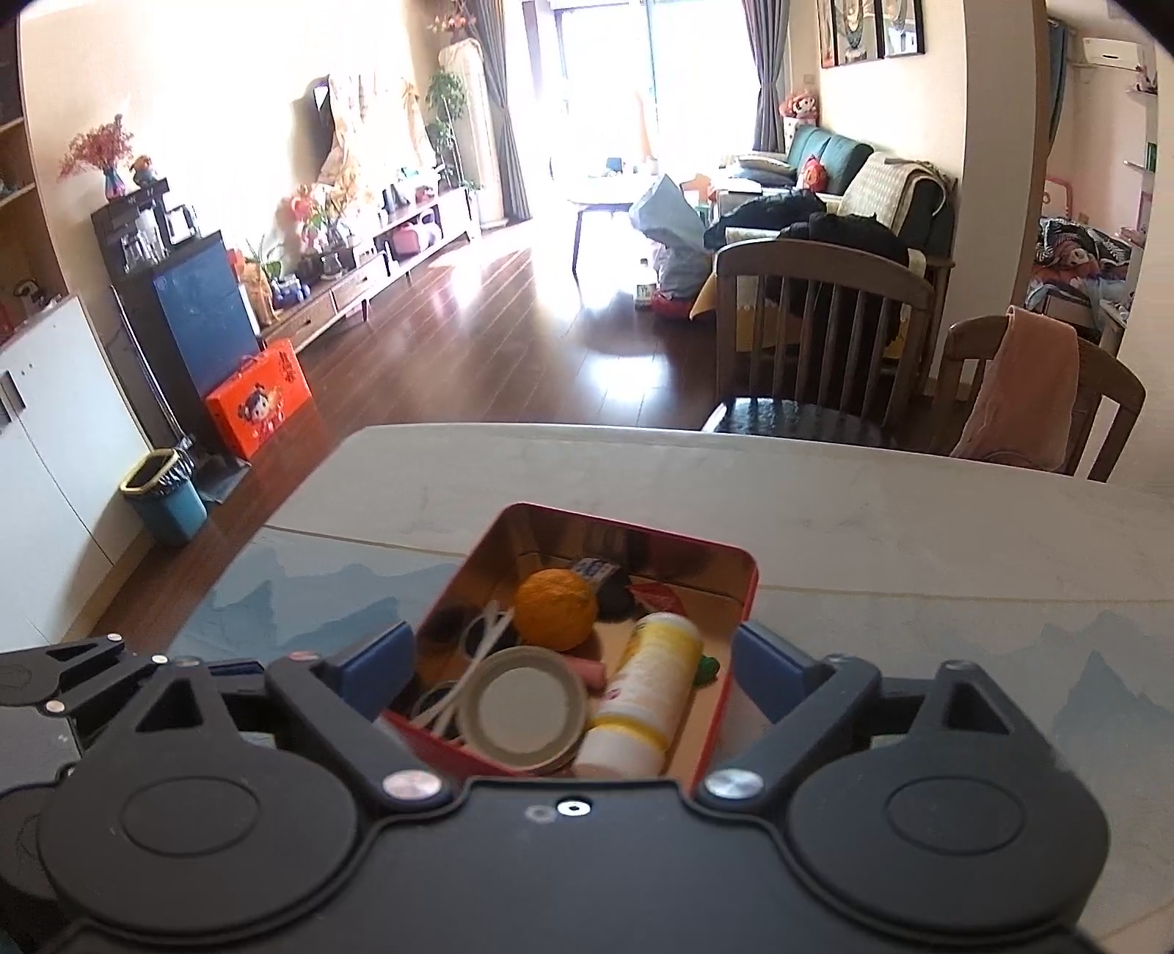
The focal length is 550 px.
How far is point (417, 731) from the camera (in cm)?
26.3
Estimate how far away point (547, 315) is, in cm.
272.2
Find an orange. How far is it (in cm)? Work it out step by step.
Position in the image: (556, 607)
Opposite edges: (513, 608), (596, 611)
Size in pixels = √((596 - 513)² + (611 - 608)²) = 83 px
Actual size ≈ 5.2 cm
Depth = focal length × actual size / size in pixels = 550 × 5.2 / 83 = 34.5 cm
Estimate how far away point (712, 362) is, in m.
2.20
